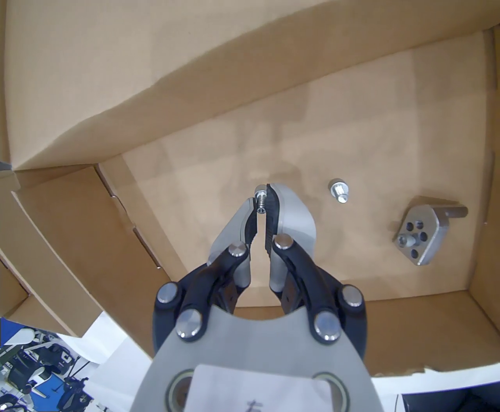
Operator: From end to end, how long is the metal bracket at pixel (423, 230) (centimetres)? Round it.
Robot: Roughly 4 cm.
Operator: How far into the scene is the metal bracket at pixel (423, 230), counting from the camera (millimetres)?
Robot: 125 mm.
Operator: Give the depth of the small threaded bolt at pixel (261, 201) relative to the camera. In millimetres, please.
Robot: Approximately 123 mm.
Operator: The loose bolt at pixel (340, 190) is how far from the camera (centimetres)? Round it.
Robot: Maybe 14 cm.
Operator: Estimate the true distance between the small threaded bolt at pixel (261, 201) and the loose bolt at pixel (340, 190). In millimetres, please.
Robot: 59 mm
